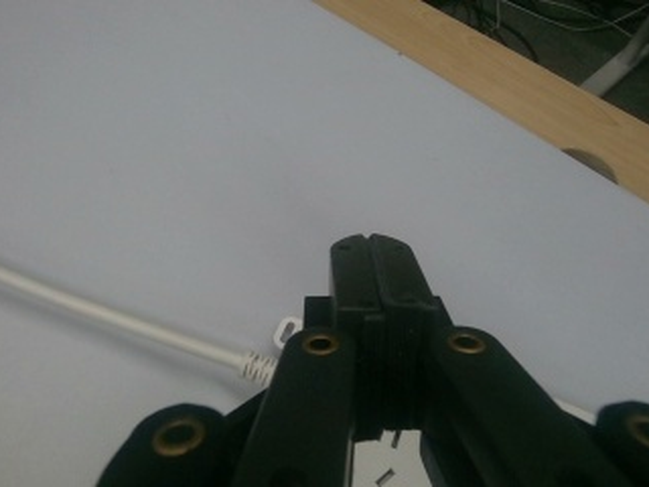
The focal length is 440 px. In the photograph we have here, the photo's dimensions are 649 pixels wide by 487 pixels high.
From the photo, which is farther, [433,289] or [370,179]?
[370,179]

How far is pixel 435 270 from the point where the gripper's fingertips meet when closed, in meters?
0.135

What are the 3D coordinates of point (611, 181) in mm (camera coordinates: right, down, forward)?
(191, -41, 293)

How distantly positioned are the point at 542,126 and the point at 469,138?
0.069 m

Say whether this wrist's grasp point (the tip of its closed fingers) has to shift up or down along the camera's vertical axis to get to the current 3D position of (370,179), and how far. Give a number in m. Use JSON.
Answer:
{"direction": "up", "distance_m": 0.045}

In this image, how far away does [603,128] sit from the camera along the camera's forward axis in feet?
1.061

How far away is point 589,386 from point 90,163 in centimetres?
29.3

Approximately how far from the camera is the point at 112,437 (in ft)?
0.606

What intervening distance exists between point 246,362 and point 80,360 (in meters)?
0.082

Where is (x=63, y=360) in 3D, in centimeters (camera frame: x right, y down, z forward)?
(-12.0, 5.3, 20.0)

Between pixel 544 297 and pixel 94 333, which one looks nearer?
pixel 94 333

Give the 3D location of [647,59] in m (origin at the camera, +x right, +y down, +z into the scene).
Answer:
(1.072, -0.609, 1.460)

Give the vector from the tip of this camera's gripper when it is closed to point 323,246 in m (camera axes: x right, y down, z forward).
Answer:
(-0.008, -0.005, 0.128)

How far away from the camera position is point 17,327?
206 millimetres

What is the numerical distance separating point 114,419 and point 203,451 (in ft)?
0.533

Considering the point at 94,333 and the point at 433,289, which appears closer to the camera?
the point at 94,333

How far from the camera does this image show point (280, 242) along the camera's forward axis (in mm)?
240

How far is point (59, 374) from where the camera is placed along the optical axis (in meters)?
0.197

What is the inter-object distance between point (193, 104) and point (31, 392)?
0.191m

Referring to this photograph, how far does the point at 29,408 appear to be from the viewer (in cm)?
18.8

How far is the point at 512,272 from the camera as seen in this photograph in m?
0.239

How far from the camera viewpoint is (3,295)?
214 mm

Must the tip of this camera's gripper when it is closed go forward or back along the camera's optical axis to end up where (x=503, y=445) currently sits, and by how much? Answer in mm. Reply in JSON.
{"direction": "back", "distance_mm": 61}

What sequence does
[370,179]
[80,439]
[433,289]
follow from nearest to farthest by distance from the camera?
[80,439] < [433,289] < [370,179]

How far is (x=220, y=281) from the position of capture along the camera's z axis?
0.225 meters

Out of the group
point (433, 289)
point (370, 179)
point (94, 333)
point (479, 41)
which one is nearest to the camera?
point (94, 333)

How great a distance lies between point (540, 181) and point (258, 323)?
192 mm
